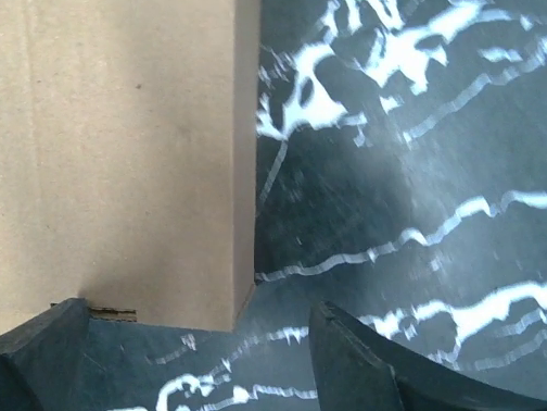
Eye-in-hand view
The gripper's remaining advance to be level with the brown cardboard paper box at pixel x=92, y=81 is 3.5 centimeters.
